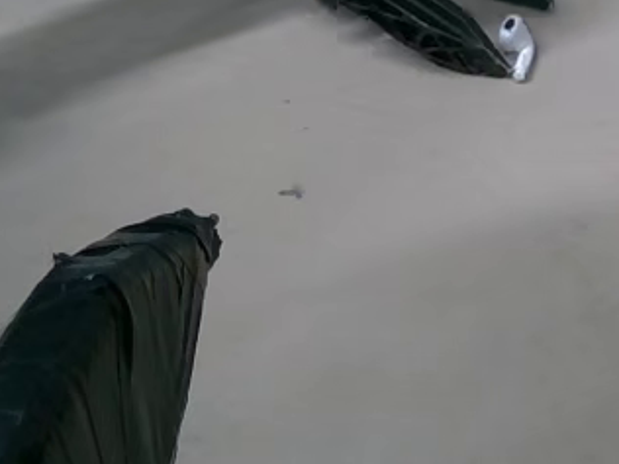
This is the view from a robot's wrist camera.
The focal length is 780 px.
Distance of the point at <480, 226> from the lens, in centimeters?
26.0 centimeters.
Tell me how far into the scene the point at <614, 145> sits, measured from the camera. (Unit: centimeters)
28.1 centimeters.
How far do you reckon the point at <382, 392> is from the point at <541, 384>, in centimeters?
4.5 centimeters.
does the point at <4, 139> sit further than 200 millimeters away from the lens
Yes.
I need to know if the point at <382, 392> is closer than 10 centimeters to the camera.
No.
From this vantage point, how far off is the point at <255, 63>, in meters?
0.328 meters.
